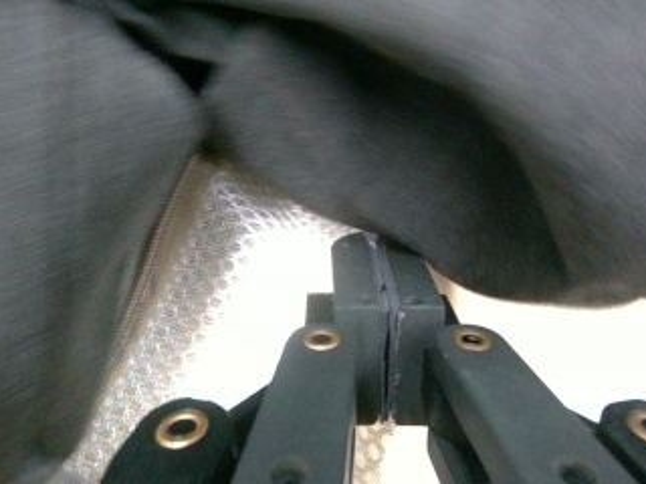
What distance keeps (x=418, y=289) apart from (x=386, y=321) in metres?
0.011

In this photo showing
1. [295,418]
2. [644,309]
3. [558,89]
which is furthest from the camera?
[644,309]

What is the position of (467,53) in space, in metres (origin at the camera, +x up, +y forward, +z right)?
(0.034, 0.078, 0.026)

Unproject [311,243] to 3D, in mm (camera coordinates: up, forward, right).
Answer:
(0, 120, -3)

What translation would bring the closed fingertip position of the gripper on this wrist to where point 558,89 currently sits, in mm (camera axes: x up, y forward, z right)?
(34, -37, 30)

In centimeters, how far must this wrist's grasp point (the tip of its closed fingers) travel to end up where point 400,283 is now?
2.7

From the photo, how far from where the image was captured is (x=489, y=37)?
0.077m

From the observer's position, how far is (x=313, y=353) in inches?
2.61

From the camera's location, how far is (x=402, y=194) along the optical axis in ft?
0.324

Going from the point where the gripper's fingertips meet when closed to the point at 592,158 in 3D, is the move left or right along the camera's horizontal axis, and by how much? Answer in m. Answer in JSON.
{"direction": "right", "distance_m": 0.037}

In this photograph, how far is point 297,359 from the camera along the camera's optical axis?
65 millimetres

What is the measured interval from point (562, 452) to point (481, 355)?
1.9 cm

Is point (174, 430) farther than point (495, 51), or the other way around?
point (495, 51)

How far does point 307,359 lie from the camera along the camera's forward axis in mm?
65

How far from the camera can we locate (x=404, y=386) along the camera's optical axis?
7.7 centimetres

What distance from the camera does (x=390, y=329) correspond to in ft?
0.249

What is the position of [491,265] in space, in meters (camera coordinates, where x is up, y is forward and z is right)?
(-0.006, 0.104, 0.040)

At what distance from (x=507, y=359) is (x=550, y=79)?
0.049 meters

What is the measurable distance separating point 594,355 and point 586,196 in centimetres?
5.9

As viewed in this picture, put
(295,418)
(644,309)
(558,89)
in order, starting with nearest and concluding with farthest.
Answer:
(295,418)
(558,89)
(644,309)

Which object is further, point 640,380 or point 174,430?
point 640,380

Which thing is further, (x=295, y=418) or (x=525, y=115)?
(x=525, y=115)

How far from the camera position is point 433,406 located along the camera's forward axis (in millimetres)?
73

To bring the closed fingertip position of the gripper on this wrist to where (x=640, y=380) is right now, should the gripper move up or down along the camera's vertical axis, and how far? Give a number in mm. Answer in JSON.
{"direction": "down", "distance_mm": 24}

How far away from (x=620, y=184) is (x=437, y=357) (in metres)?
0.047

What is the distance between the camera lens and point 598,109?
77mm
